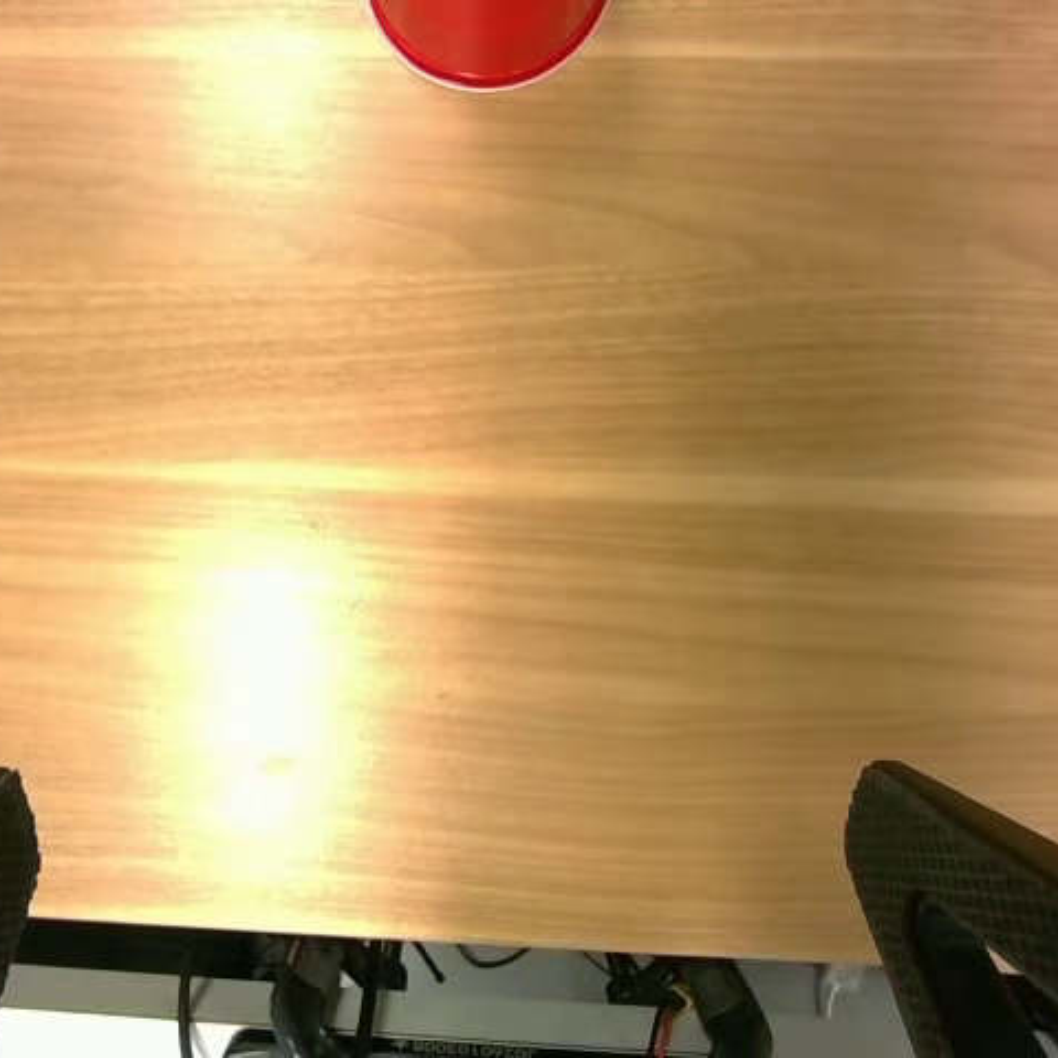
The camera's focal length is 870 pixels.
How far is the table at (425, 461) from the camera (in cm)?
33.0
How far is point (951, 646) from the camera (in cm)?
32.0
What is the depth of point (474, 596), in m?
0.326
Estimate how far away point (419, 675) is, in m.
0.327
